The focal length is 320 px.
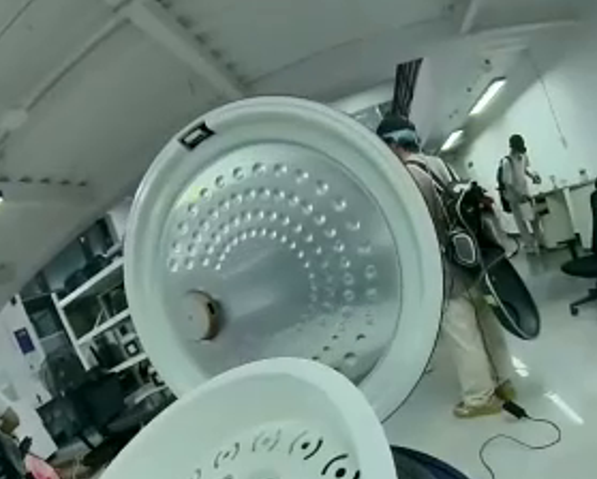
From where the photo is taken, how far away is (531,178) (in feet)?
11.90

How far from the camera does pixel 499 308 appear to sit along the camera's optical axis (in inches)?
48.27

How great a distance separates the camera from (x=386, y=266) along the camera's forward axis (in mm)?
211

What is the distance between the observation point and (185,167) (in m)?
0.27

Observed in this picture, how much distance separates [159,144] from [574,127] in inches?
169.72

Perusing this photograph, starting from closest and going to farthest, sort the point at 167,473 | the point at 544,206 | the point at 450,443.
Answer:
the point at 167,473 < the point at 450,443 < the point at 544,206

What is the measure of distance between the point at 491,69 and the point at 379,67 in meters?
2.09

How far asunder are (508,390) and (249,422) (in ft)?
5.84

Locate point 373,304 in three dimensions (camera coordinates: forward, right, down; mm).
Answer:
(216, 50, 43)

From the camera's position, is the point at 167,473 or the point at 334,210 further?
the point at 334,210

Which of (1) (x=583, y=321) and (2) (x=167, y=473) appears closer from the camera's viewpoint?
(2) (x=167, y=473)

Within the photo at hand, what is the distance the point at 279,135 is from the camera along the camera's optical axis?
238mm

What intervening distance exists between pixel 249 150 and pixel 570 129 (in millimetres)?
4261

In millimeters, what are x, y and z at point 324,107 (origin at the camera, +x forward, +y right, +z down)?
(218, 14, -85)

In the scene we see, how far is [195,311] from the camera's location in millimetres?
270

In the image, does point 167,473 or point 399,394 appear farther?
point 399,394

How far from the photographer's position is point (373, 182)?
209 mm

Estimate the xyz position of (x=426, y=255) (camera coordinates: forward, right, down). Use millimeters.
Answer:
(189, 77, 7)

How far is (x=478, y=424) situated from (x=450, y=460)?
296 millimetres

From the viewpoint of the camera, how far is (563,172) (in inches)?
128.80

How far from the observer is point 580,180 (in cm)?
294.1

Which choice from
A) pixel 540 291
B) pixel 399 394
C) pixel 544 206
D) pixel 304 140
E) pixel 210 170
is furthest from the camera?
pixel 544 206

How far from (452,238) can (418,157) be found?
42.8 cm
